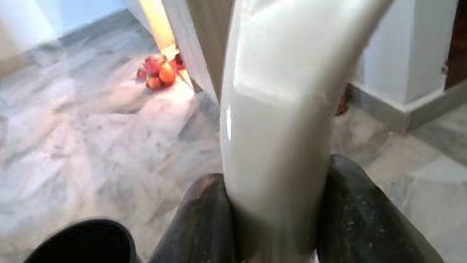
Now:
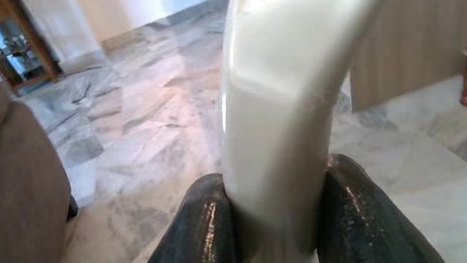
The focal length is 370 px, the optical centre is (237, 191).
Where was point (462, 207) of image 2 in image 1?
hidden
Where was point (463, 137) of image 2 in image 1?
hidden
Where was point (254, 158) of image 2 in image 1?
moved
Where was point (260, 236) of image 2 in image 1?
on the gripper
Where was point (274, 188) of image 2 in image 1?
moved
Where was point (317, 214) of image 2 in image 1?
on the gripper
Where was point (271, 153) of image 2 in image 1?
moved
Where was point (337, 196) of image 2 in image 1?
on the gripper
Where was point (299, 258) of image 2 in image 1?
on the gripper
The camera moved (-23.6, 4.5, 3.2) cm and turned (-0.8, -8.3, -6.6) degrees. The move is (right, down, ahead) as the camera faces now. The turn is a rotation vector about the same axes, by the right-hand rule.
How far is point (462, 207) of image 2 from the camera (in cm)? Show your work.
Match in image 1: hidden, so can't triangulate
Depth by eye ≈ 96.8 cm
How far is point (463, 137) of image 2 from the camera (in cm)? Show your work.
Match in image 1: hidden, so can't triangulate
Depth by eye ≈ 114.6 cm
